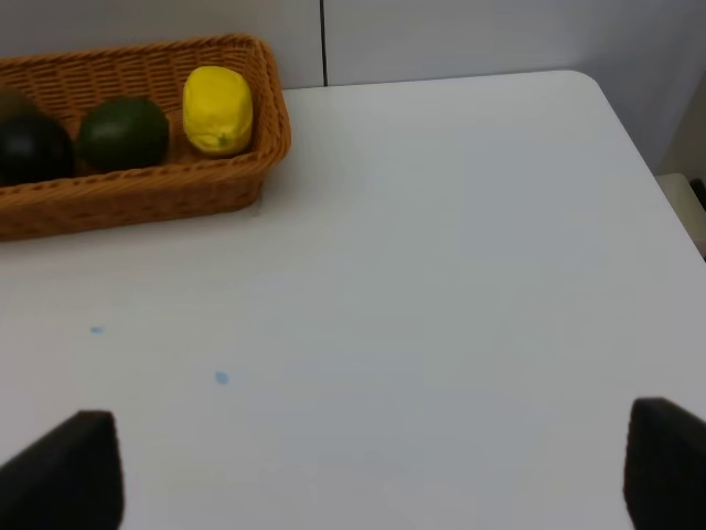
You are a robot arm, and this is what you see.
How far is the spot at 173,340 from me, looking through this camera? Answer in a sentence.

The spot at 173,340 lies at roughly 470 mm from the camera.

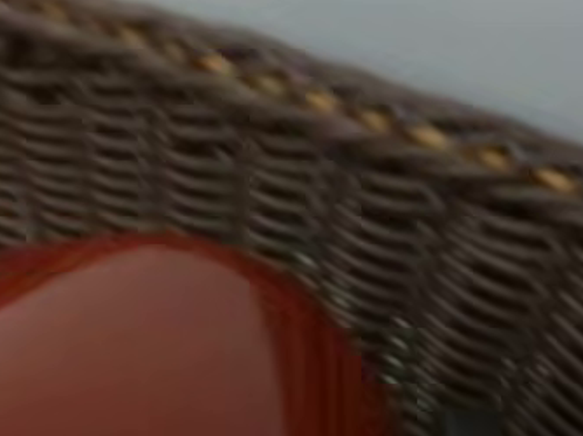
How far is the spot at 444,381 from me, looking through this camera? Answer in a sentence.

The spot at 444,381 lies at roughly 228 mm from the camera.

